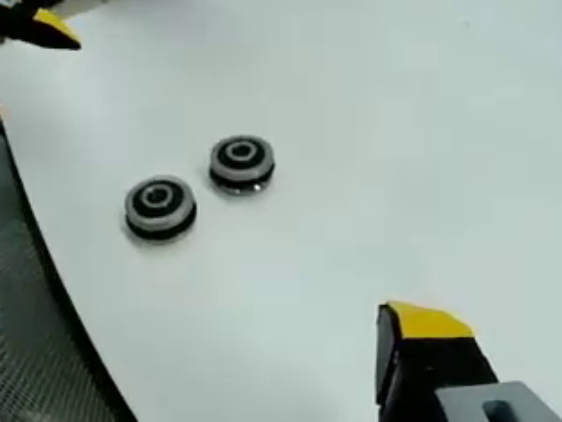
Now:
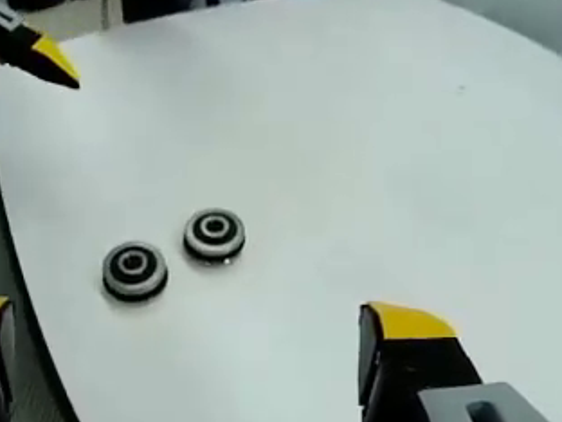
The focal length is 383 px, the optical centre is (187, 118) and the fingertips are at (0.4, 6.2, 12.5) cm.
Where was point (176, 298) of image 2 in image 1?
[205, 231]
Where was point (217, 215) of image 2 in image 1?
[242, 140]
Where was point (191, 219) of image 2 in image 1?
[216, 147]
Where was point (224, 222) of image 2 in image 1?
[250, 146]
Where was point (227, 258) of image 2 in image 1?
[257, 184]
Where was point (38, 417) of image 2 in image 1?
[66, 394]
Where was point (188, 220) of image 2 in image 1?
[212, 149]
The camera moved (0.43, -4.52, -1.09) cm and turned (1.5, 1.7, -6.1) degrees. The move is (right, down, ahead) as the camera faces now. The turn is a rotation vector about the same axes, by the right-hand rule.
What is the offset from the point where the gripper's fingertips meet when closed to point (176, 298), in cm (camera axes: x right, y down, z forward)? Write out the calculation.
In image 1: (205, 231)
Lens distortion: too large to triangulate
Depth by eye ~ 23.6 cm
Right of the camera ~ -0.8 cm
Down from the camera ~ 12.0 cm
Offset = (right, down, depth) - fingertips = (-0.8, 12.0, 23.6) - (0.4, 6.2, 12.5) = (-1.2, 5.8, 11.1) cm
Between the fingers? no
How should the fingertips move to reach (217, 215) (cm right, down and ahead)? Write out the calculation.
In image 1: (242, 140)
Lens distortion: small
Without the rotation = (242, 140) rotated by (-1.5, -1.7, 6.1) degrees = (227, 155)
Disparity in y = 155 - 215 = -60 px
Pixels from centre = 155 - 118 = 37 px
Depth = (focal length * move down - pixels from centre * move ahead) / disparity = (383 * (-4.52) - 37 * (-1.09)) / (-60) = (-1731.16 - (-40.33)) / (-60) = -1690.83 / (-60) = 28.2 cm
Right of the camera ~ 2.2 cm
Down from the camera ~ 7.3 cm
Offset = (right, down, depth) - fingertips = (2.2, 7.3, 28.2) - (0.4, 6.2, 12.5) = (1.8, 1.1, 15.7) cm
Between the fingers? no
